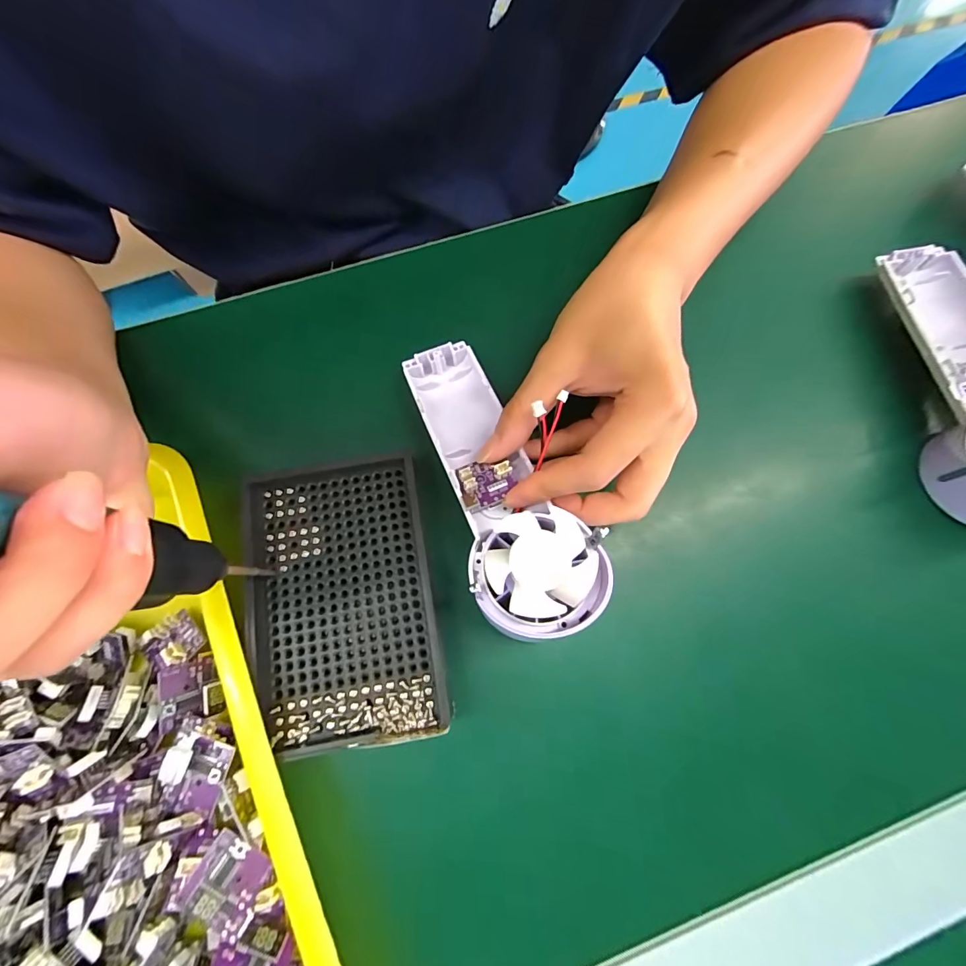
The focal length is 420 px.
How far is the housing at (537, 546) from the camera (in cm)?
21.6
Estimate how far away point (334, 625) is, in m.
0.20
